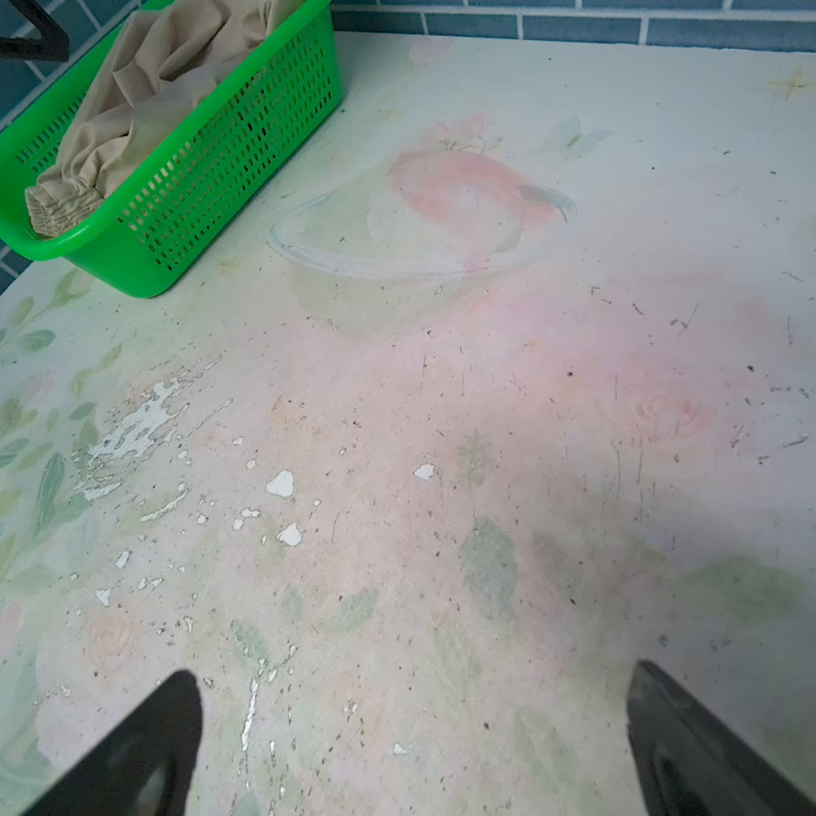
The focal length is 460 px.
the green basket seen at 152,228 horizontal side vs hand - Left.
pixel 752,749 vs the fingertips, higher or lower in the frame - Lower.
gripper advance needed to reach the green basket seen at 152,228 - 14.4 in.
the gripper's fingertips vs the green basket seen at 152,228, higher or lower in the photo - Lower.
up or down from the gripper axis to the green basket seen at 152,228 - Up.
